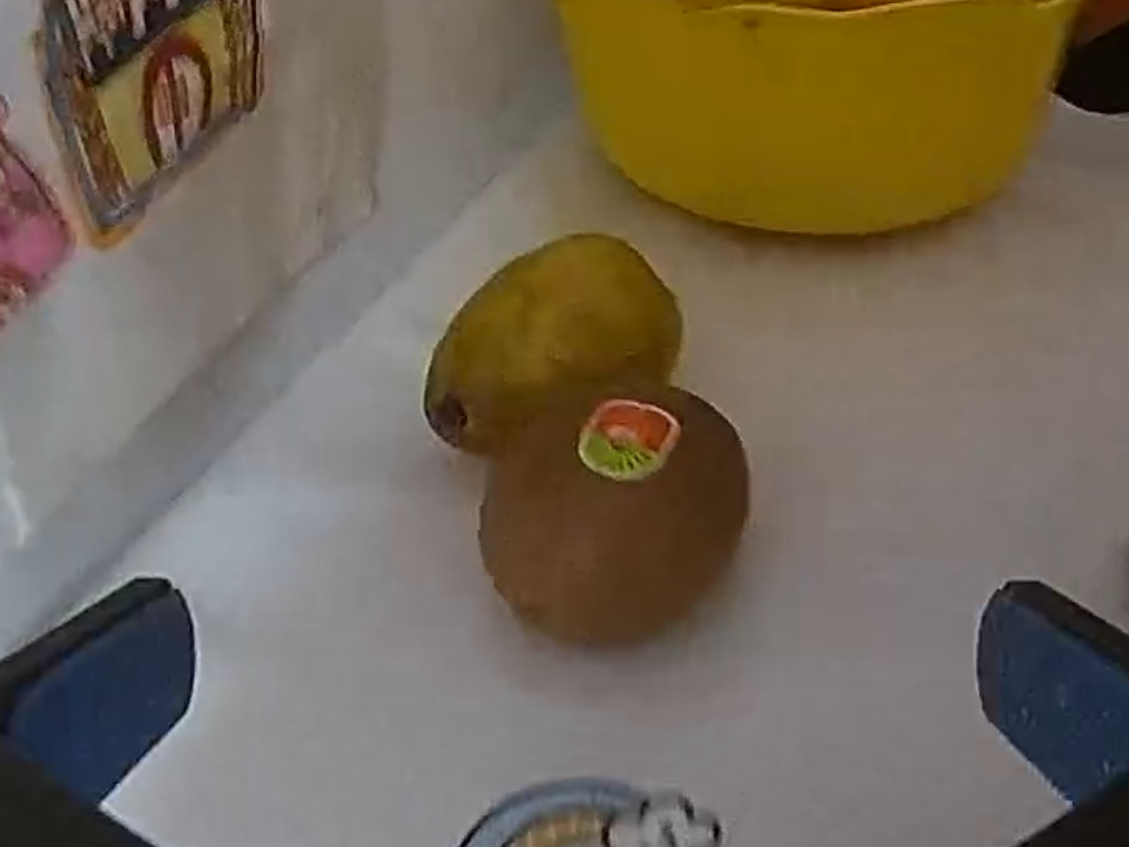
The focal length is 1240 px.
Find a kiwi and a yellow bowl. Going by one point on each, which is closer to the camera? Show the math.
Kiwi: at (616, 508), depth ≈ 24.2 cm
Yellow bowl: at (772, 118), depth ≈ 36.4 cm
Comparison: 24.2 < 36.4
Closer: kiwi
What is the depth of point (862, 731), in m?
0.238
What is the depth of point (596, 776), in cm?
23.1
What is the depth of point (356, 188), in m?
0.376
